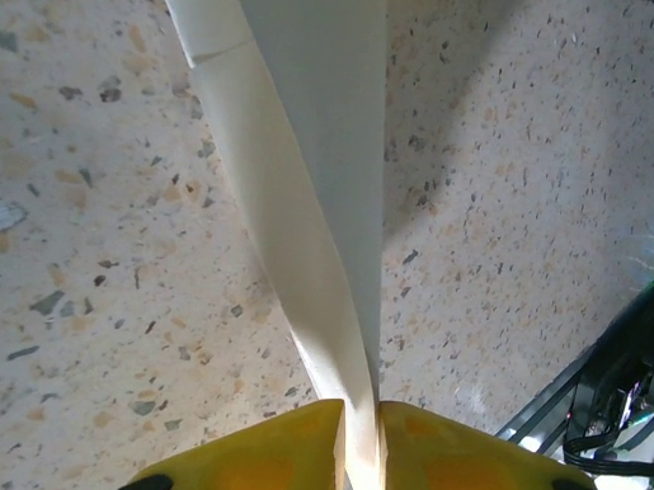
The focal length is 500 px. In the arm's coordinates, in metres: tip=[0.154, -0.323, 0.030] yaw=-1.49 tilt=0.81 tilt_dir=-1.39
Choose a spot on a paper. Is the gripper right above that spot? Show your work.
Paper: pixel (280, 23)
Spot straight below the gripper: (292, 378)
Error right in the image ≈ 0.001 m
Error up in the image ≈ 0.069 m
Image right, in the arm's axes = (cos(yaw), sin(yaw)) = (cos(-1.49), sin(-1.49)) = (0.081, -0.997)
Image up, in the arm's axes = (-sin(yaw), cos(yaw)) = (0.997, 0.081)
Move = error right · image right + error up · image up = 0.001 · (0.081, -0.997) + 0.069 · (0.997, 0.081) = (0.069, 0.005) m
New position = tip + move = (0.154, -0.323) + (0.069, 0.005) = (0.223, -0.318) m
Distance to move = √(0.069² + 0.005²) = 0.069 m
Lined up (within 0.02 m)? 0.069 ≥ 0.02, so no
